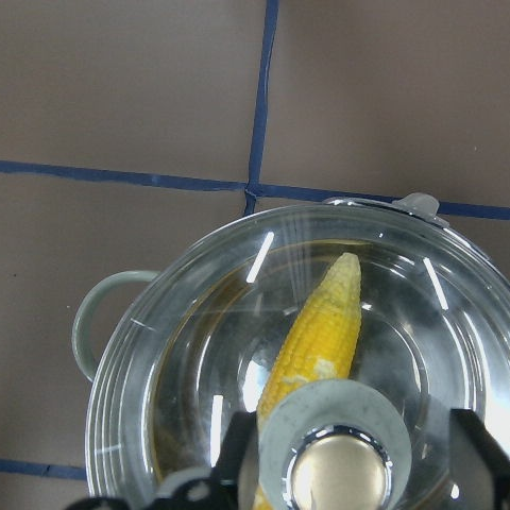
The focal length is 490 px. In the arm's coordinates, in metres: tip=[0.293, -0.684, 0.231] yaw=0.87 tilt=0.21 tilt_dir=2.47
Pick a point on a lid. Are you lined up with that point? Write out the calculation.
Lid: pixel (448, 339)
Where the gripper would land: (343, 398)
Offset right in the picture ≈ 0.078 m
Offset up in the picture ≈ 0.016 m
Picture right, in the arm's axes = (cos(yaw), sin(yaw)) = (cos(0.87), sin(0.87)) = (0.645, 0.764)
Picture up, in the arm's axes = (-sin(yaw), cos(yaw)) = (-0.764, 0.645)
Move = offset right · picture right + offset up · picture up = 0.078 · (0.645, 0.764) + 0.016 · (-0.764, 0.645) = (0.038, 0.070) m
New position = tip + move = (0.293, -0.684) + (0.038, 0.070) = (0.331, -0.614) m
Distance to move = √(0.038² + 0.070²) = 0.080 m
Lined up (within 0.02 m)? 0.080 ≥ 0.02, so no
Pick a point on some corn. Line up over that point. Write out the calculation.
Corn: pixel (317, 351)
Where the gripper would land: (343, 398)
Offset right in the picture ≈ -0.012 m
Offset up in the picture ≈ 0.014 m
Picture right, in the arm's axes = (cos(yaw), sin(yaw)) = (cos(0.87), sin(0.87)) = (0.645, 0.764)
Picture up, in the arm's axes = (-sin(yaw), cos(yaw)) = (-0.764, 0.645)
Move = offset right · picture right + offset up · picture up = -0.012 · (0.645, 0.764) + 0.014 · (-0.764, 0.645) = (-0.018, 0.000) m
New position = tip + move = (0.293, -0.684) + (-0.018, 0.000) = (0.275, -0.684) m
Distance to move = √((-0.018)² + 0.000²) = 0.018 m
Lined up before moving (within 0.02 m)? 0.018 < 0.02, so yes
